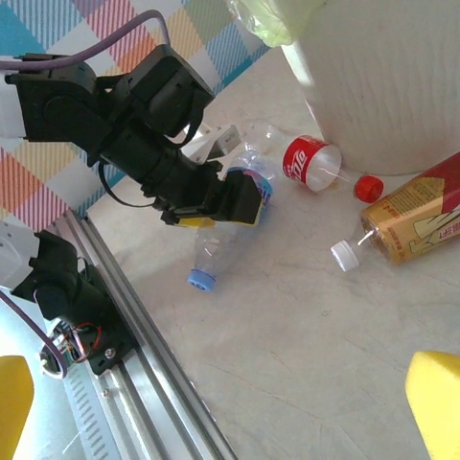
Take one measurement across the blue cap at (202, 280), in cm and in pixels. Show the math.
Physical size ≈ 3.2 cm
Edges: (190, 275), (214, 285)
Size in pixels = √((214 − 190)² + (285 − 275)²) = 26 px
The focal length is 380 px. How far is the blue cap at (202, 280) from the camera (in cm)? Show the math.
Distance from the camera = focal length × physical size ÷ size in pixels = 380 × 3.2 ÷ 26 = 46.8 cm
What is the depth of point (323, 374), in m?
0.366
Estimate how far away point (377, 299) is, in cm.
38.4
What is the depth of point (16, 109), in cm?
32.8
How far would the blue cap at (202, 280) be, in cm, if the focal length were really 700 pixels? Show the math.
Distance from the camera = focal length × physical size ÷ size in pixels = 700 × 3.2 ÷ 26 = 86.2 cm
